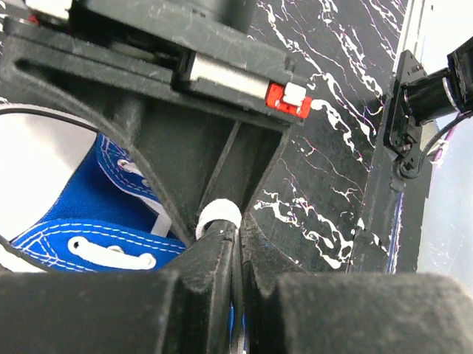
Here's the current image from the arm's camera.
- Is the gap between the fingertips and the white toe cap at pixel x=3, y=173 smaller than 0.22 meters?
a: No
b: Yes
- b
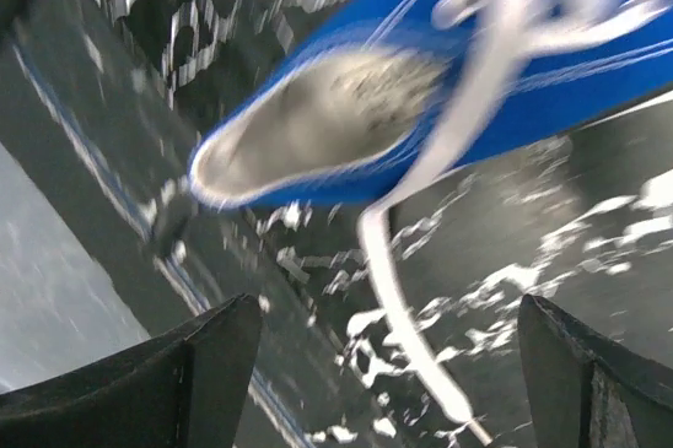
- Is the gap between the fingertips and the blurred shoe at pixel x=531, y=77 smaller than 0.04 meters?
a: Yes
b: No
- b
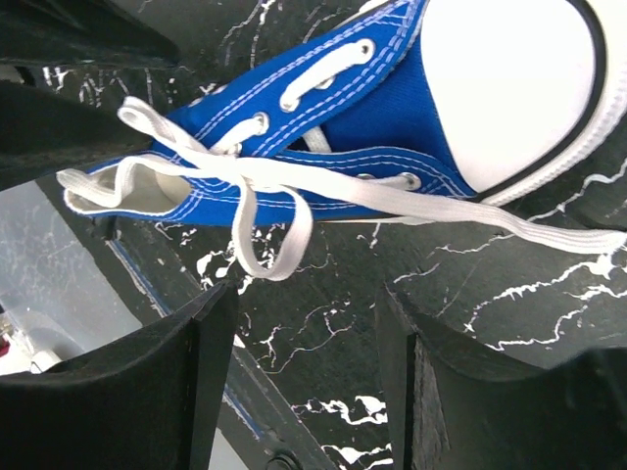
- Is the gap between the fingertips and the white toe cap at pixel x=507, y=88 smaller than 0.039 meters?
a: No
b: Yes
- a
